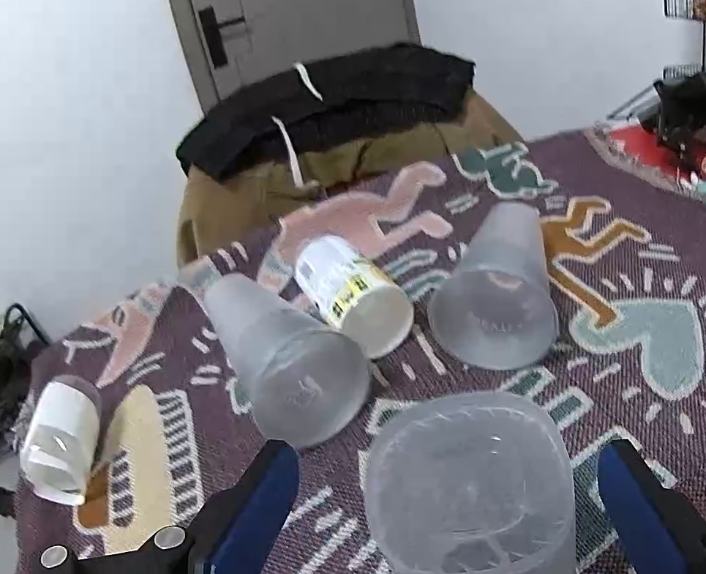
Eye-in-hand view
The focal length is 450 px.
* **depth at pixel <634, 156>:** 500 millimeters
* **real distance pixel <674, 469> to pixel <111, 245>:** 1799 millimeters
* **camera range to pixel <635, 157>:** 498 millimeters
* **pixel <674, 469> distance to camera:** 197 millimeters
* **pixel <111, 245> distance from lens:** 1568 millimeters
